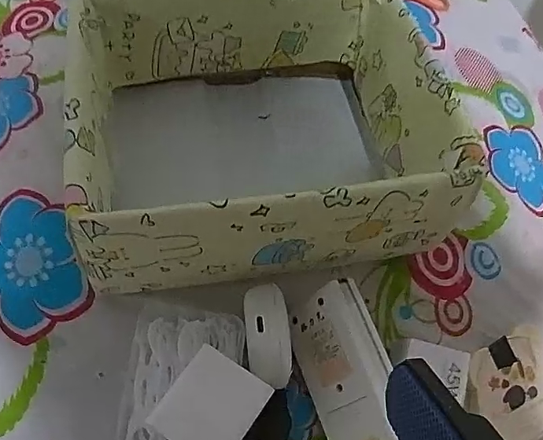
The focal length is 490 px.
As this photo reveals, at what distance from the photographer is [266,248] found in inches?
8.97

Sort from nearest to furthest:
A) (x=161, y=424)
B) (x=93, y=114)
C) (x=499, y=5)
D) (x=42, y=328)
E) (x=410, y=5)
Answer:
(x=161, y=424) → (x=93, y=114) → (x=42, y=328) → (x=410, y=5) → (x=499, y=5)

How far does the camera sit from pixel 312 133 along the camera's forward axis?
327 millimetres

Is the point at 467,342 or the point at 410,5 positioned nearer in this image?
the point at 467,342

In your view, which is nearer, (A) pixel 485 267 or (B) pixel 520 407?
(B) pixel 520 407

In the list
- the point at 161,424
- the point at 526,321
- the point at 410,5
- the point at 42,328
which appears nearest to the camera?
the point at 161,424

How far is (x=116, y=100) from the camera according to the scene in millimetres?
307

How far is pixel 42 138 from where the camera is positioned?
0.971 ft

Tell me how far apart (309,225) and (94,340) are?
5.36 inches

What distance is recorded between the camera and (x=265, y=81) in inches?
13.30

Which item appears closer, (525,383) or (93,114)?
(93,114)

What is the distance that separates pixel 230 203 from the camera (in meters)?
0.189

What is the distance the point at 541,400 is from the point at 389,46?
0.249 meters

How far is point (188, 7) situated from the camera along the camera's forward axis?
26.1 centimetres

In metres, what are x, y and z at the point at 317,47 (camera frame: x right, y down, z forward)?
(0.035, -0.118, 0.319)

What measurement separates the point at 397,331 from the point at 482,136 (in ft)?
0.609

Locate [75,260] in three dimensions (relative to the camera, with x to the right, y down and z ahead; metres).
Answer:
(-0.114, 0.024, 0.266)

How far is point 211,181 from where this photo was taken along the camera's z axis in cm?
29.7

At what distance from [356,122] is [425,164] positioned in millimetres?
87

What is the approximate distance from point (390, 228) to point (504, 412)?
15.0 cm

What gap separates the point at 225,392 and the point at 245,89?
0.699ft

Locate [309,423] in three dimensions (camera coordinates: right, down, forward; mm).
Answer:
(24, 112, 252)

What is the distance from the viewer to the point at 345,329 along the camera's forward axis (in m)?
0.233
